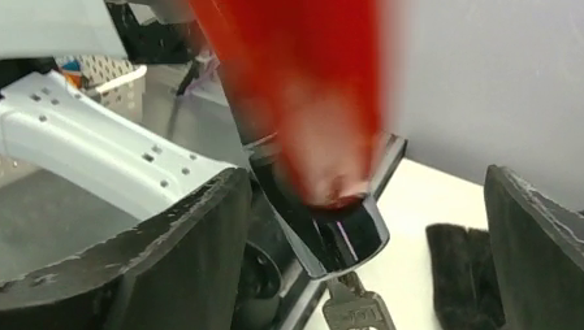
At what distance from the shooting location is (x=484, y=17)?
1.880ft

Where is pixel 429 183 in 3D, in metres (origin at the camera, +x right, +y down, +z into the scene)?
(0.164, 0.022, 0.655)

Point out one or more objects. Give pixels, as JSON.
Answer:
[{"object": "silver key", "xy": [358, 317]}]

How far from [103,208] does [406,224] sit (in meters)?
0.31

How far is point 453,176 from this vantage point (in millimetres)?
666

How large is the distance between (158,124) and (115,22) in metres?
0.39

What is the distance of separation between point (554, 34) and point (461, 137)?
17.7cm

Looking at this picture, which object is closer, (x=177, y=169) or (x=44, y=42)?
(x=44, y=42)

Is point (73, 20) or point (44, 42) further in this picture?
point (44, 42)

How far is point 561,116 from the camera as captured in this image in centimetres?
59.4

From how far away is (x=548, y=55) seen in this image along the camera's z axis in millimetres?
561

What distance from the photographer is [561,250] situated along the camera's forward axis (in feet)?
0.28

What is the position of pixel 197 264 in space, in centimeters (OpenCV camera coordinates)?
(-1.7, 1.8, 10.9)

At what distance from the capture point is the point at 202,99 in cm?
75.9

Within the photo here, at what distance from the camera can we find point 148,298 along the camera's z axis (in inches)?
3.43

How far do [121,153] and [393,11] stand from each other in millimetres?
344

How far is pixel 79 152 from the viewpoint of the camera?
17.30 inches

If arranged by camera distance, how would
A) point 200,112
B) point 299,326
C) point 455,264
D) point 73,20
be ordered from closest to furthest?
point 73,20, point 299,326, point 455,264, point 200,112
